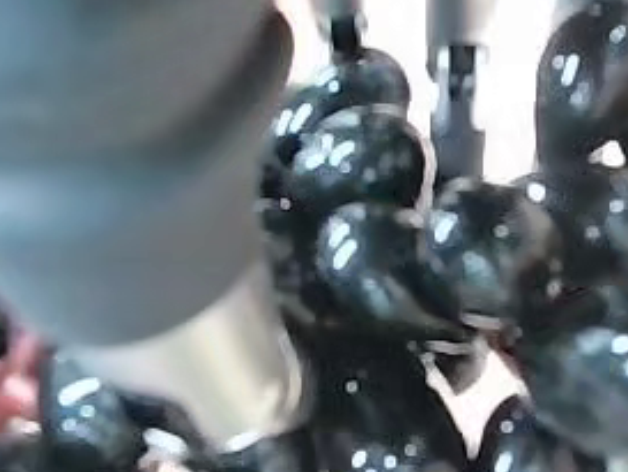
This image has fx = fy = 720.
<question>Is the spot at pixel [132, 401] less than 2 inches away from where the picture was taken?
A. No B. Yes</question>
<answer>A</answer>
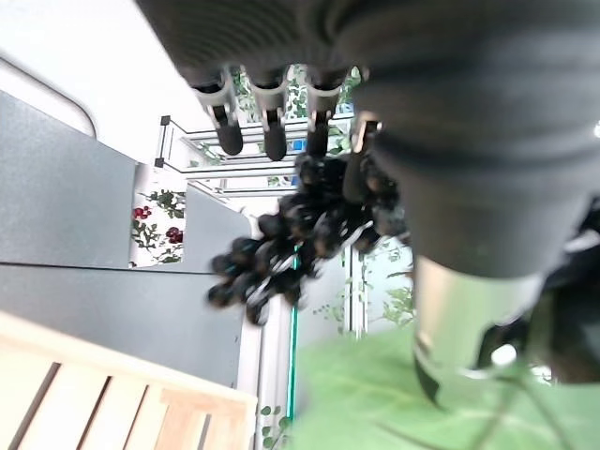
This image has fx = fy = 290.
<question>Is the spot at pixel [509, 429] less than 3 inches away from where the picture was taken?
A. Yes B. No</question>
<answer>B</answer>
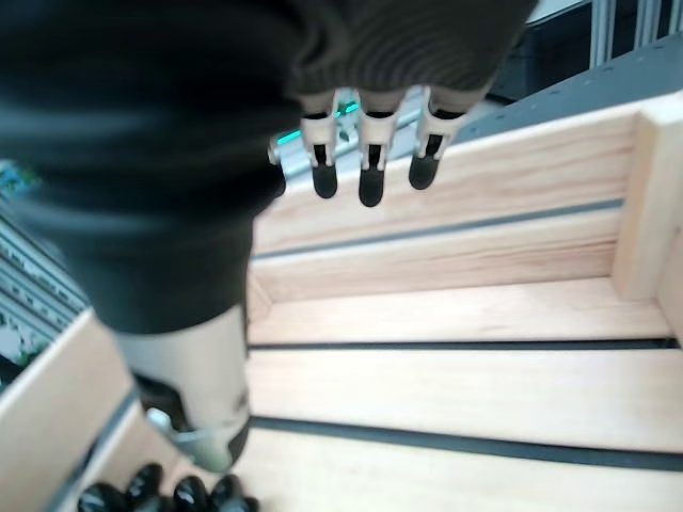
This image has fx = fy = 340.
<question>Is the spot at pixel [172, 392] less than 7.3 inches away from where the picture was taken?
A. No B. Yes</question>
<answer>B</answer>
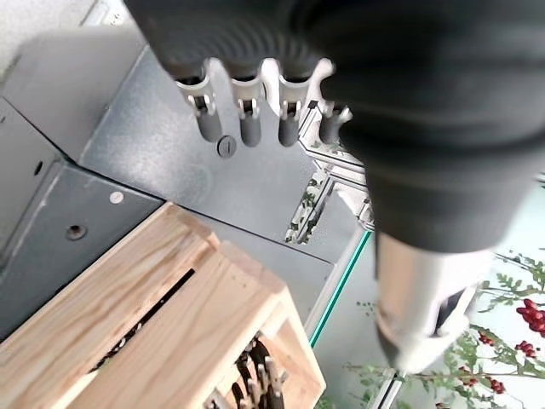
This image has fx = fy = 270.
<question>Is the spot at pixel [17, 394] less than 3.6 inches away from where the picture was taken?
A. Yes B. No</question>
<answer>B</answer>
